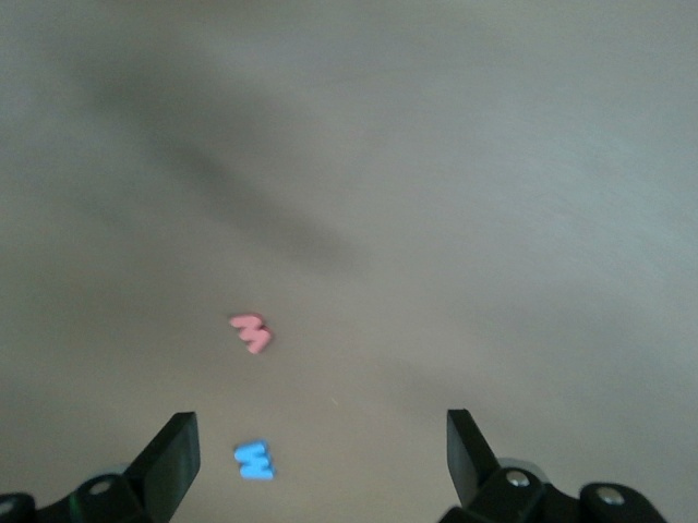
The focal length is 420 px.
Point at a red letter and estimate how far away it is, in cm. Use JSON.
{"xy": [251, 332], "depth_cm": 36.1}
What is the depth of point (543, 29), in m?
0.285
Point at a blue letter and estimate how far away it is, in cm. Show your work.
Position in the image: (254, 460)
Edges: (239, 467), (271, 458)
Span in pixels = sqrt((271 - 239)**2 + (467 - 458)**2) = 33 px
Physical span ~ 3.3 cm
Depth = focal length * physical span / span in pixels = 420 * 3.3 / 33 = 42.0 cm
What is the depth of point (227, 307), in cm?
36.5
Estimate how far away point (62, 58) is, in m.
0.321
